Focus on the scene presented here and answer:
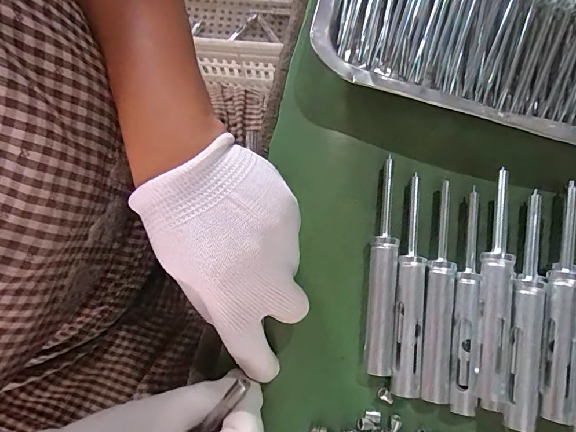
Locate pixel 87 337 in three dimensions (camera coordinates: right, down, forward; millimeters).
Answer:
(-187, 114, 371)

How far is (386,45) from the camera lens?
0.304 m

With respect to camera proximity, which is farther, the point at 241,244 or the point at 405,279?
the point at 405,279

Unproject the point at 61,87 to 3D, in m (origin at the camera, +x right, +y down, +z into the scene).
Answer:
(-0.120, -0.069, 0.211)

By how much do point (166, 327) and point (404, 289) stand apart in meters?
0.271

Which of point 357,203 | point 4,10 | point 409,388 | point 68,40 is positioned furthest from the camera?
point 357,203

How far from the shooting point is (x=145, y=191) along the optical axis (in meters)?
0.209

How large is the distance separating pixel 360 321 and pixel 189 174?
0.485ft

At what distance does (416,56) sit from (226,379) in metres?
0.261

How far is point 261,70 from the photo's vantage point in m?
0.717

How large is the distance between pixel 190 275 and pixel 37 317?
0.334 feet

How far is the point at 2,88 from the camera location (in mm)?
181

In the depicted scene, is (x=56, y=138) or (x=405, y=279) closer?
(x=56, y=138)

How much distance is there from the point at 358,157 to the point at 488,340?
0.146m

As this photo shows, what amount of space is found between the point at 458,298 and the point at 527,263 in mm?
49

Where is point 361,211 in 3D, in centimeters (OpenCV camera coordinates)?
(5.3, -0.4, 28.4)

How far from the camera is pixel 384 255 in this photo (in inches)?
10.33

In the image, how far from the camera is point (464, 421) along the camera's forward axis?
25.7 centimetres

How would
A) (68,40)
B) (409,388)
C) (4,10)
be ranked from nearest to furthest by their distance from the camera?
(4,10) → (68,40) → (409,388)

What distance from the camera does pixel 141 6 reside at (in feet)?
0.864

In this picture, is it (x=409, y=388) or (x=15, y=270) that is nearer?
(x=15, y=270)

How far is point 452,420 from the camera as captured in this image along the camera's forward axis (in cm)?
25.7

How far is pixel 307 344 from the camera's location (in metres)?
0.271
